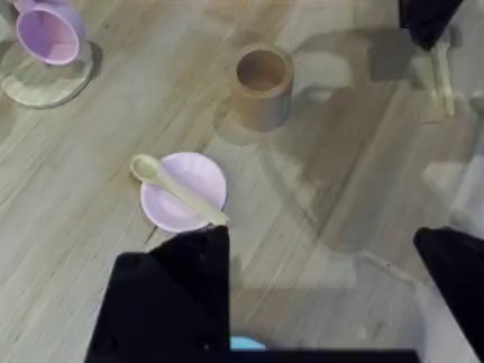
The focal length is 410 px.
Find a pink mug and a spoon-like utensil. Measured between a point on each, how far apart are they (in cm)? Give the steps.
Pink mug: at (49, 23), depth: about 37.4 cm
Spoon-like utensil: at (147, 169), depth: about 38.2 cm
Offset in the image plane: about 15.9 cm
Depth offset = 38.2 - 37.4 = 0.8 cm
Distance = sqrt(offset in the image plane^2 + depth offset^2) = sqrt(15.9^2 + 0.8^2) = 15.9 cm
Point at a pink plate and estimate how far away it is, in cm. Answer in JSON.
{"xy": [194, 170], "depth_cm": 38.6}
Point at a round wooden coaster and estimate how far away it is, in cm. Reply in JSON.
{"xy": [39, 84], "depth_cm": 42.6}
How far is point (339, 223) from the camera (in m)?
0.368
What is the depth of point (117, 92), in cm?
42.8
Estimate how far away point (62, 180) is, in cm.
39.8
